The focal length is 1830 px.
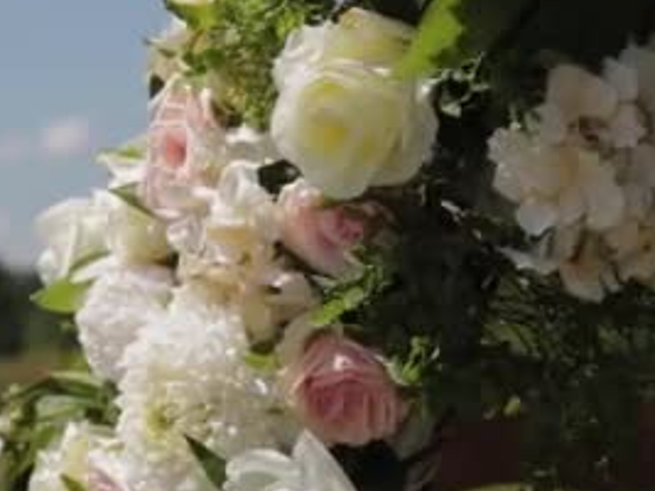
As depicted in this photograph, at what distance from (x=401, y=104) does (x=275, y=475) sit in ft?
0.78

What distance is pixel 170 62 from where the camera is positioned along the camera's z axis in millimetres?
1232

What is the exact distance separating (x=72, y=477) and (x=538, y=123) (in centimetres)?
48

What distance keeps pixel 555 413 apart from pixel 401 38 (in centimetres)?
23

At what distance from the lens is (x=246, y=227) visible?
42.5 inches

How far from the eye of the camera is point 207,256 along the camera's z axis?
1.12m

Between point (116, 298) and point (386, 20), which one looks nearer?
point (386, 20)

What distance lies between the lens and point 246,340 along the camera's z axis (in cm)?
110

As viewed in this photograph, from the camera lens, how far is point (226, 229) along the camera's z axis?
3.56 ft

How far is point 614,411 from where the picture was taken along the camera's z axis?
1.03m

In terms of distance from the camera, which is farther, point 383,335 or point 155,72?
point 155,72

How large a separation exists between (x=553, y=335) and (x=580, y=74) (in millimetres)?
158

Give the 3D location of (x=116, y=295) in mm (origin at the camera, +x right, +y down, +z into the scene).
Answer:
(-141, 34, 1220)

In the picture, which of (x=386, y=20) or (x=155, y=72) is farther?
(x=155, y=72)

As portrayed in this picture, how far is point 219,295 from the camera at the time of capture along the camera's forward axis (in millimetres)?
1118

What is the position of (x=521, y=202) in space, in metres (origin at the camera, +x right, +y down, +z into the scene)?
(0.10, -0.02, 0.97)

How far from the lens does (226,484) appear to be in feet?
3.57

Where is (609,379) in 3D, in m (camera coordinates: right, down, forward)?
(0.16, 0.07, 1.03)

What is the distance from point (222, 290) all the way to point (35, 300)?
30 centimetres

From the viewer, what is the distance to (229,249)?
1.09m

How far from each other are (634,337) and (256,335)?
0.74 ft
